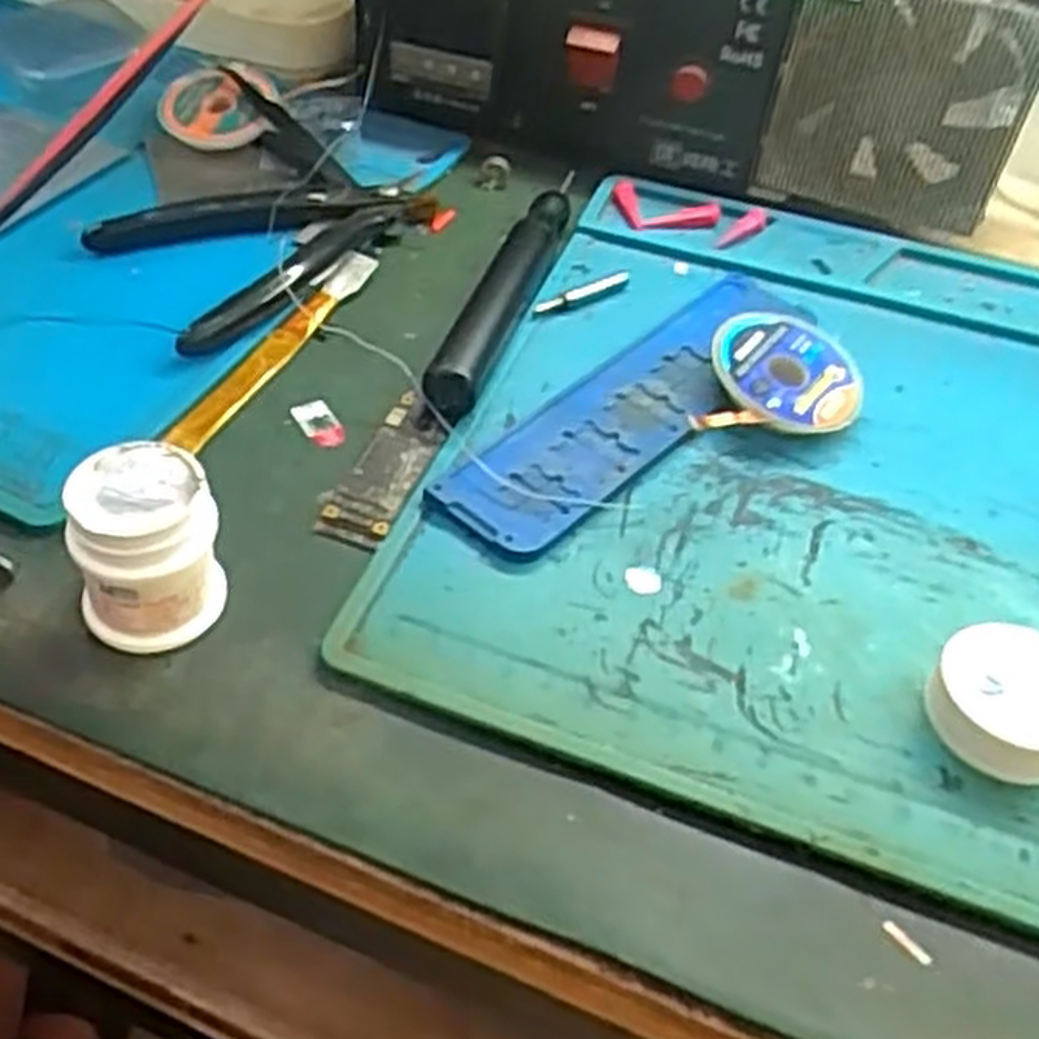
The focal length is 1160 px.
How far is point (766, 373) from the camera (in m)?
0.324
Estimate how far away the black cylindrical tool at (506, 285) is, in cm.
37.5
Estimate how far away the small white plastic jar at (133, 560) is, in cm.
27.5
